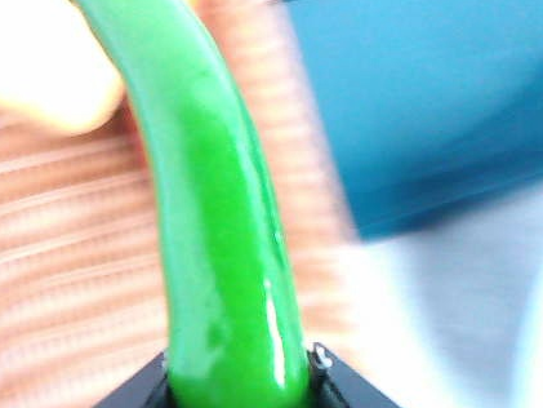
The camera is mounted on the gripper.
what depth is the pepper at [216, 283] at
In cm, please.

Approximately 10.3 centimetres.

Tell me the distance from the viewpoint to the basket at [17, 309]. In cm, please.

Approximately 27.6 centimetres.

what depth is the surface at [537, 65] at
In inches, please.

Approximately 14.7 inches.

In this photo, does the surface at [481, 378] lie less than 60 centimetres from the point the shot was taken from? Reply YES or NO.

YES.

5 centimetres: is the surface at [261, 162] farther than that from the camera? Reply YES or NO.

YES.

